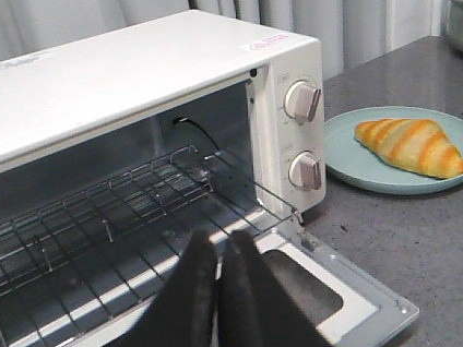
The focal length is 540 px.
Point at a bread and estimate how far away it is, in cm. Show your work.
Pixel: (413, 144)
Edges: (406, 169), (418, 119)
Size in pixels = sqrt((418 - 406)**2 + (169 - 119)**2) = 51 px
Real size ~ 6.4 cm
Depth = focal length * real size / size in pixels = 540 * 6.4 / 51 = 67.8 cm
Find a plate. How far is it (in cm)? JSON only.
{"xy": [351, 160], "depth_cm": 67.0}
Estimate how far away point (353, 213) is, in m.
0.581
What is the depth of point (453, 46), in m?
0.985
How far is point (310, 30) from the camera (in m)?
0.930
